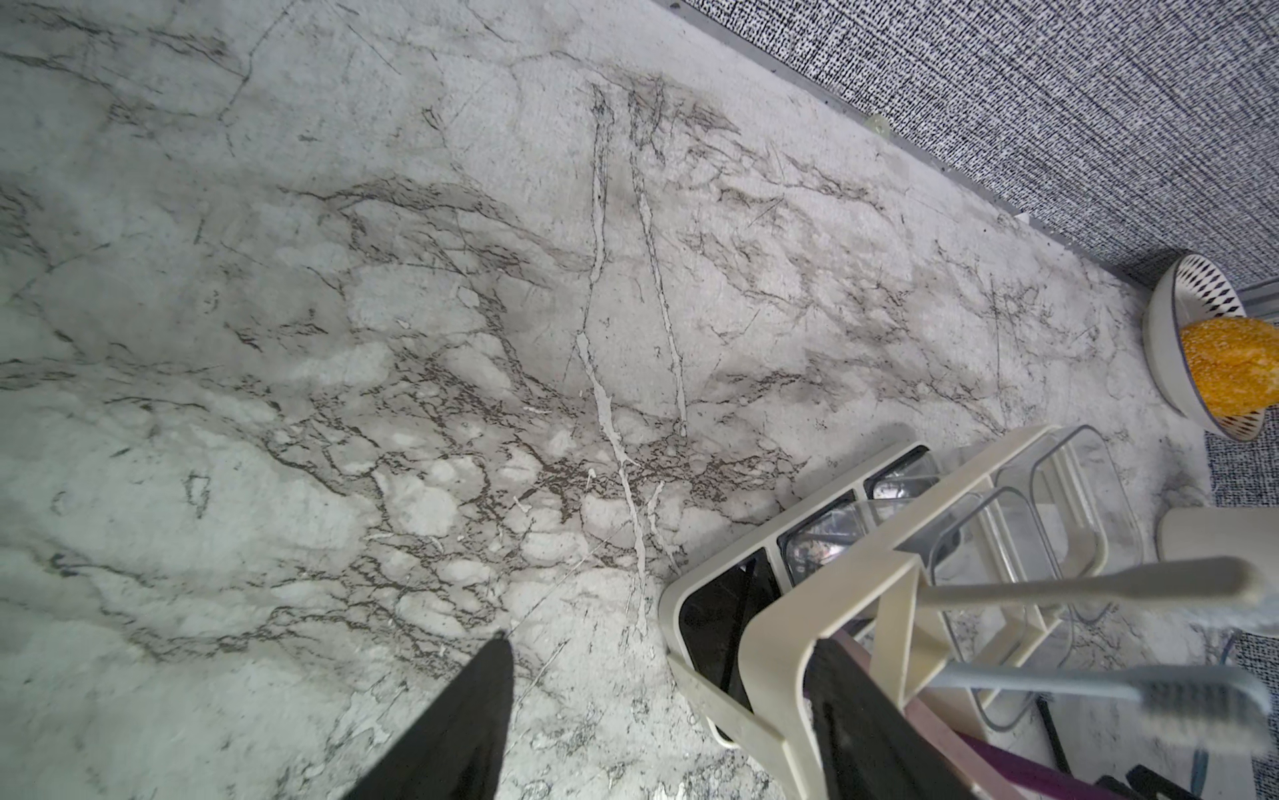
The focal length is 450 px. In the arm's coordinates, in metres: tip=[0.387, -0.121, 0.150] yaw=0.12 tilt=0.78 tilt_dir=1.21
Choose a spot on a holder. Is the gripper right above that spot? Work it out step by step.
Holder: at (776, 644)
Spot straight below the gripper: (538, 574)
Error right in the picture ≈ 0.062 m
Error up in the picture ≈ -0.013 m
Picture right, in the arm's axes = (cos(yaw), sin(yaw)) = (cos(0.12), sin(0.12)) = (0.993, 0.120)
Picture up, in the arm's axes = (-sin(yaw), cos(yaw)) = (-0.120, 0.993)
Move = error right × picture right + error up × picture up = 0.062 × (0.993, 0.120) + (-0.013) × (-0.120, 0.993) = (0.063, -0.005) m
Target = tip + move = (0.387, -0.121) + (0.063, -0.005) = (0.450, -0.126) m
Length of the move = √(0.063² + (-0.005)²) = 0.063 m
Lined up (within 0.02 m)? 0.063 ≥ 0.02, so no
